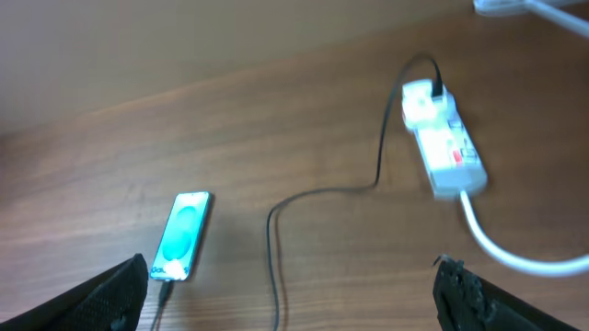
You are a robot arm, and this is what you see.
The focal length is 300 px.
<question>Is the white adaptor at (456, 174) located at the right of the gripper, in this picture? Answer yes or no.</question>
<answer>yes</answer>
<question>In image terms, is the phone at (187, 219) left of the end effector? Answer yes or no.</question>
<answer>yes</answer>
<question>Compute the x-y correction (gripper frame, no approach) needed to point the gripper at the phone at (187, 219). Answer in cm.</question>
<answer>Left by 17.1cm, down by 21.0cm.</answer>
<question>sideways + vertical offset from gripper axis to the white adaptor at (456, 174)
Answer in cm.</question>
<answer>Right by 21.3cm, down by 10.0cm.</answer>
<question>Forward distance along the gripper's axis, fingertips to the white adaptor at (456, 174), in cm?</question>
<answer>Approx. 27.6cm.</answer>
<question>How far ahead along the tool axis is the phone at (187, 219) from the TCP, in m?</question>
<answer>Approximately 0.330m.</answer>
